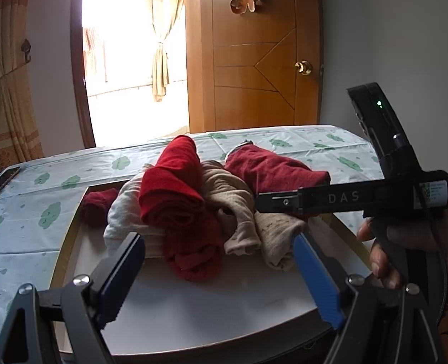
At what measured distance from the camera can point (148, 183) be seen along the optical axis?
0.590ft

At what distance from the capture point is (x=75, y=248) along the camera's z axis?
201 millimetres

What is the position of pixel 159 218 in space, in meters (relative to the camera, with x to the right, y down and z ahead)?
(-0.055, 0.031, 0.179)

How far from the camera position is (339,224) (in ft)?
0.757

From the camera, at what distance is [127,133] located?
2.494m

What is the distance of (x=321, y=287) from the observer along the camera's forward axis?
78 millimetres

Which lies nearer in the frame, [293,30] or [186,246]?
[186,246]

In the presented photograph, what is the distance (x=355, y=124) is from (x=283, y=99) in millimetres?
355

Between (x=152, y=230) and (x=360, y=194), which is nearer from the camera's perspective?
(x=360, y=194)

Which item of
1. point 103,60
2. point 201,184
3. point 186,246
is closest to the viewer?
point 186,246

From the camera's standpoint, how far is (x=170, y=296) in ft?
0.563

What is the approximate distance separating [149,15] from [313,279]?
2.997 meters

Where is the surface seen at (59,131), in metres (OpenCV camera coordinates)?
(-0.813, -0.247, 0.834)

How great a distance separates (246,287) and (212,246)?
0.166 ft

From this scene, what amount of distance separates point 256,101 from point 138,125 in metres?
1.995

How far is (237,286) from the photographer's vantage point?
18.4 centimetres

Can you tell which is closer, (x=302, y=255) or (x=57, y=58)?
(x=302, y=255)

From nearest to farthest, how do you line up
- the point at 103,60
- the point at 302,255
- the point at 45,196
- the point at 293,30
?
the point at 302,255 → the point at 45,196 → the point at 293,30 → the point at 103,60

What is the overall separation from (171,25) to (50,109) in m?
2.250

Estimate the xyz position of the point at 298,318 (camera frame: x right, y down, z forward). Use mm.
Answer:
(54, 98, 128)

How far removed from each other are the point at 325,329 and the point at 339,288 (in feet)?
0.373

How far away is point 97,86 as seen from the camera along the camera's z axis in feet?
6.789

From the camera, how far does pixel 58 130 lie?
0.831 meters
